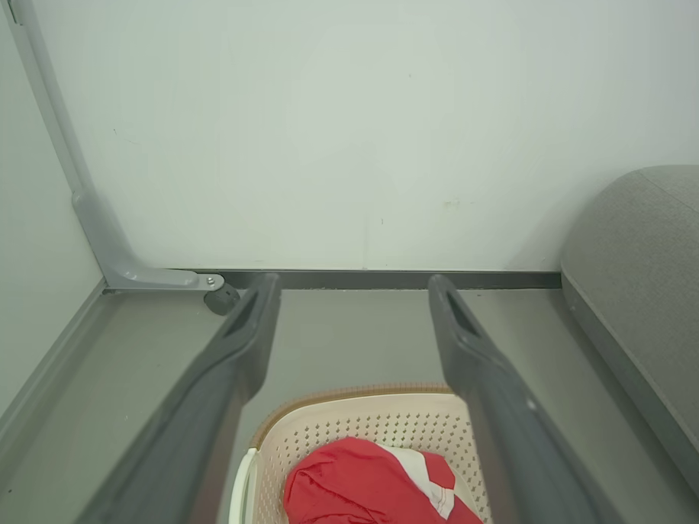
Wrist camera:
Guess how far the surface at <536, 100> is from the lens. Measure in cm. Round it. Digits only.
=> 56
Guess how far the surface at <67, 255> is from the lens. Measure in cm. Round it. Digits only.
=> 54
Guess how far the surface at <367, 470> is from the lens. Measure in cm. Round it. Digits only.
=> 43
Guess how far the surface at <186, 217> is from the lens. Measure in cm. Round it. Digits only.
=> 64
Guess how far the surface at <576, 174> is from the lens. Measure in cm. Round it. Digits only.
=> 64
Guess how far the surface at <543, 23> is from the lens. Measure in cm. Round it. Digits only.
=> 50
